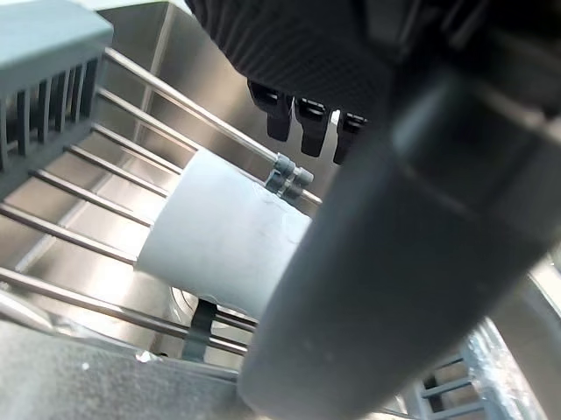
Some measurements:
How much farther than pixel (352, 337) is pixel (187, 404) from the camera, in cm?
It's 4.3 cm farther away.
What is the distance between the cup at (221, 254) and pixel (195, 234), measured point to point, in cm?
Close to 1.4 cm.
Estimate the extra distance from the camera to pixel (195, 234) compared with pixel (267, 367). Answer in cm.
Around 3.6 cm deeper.
Along the viewing direction, how far away is pixel (381, 384), in cm?
7.1 cm.
Tell me the distance from the viewpoint to pixel (203, 374). Answer in cm.
Estimated at 11.3 cm.
what is distance of the cup at (221, 254) to the camera
Answer in cm.
The cup at (221, 254) sits about 11.7 cm away.
How far is pixel (44, 381) from me, looking through this camera, in cm?
Roughly 8.9 cm from the viewpoint.
Kindly provide the distance between pixel (187, 404) and pixel (44, 381). Answer in cm.
It comes to 5.0 cm.
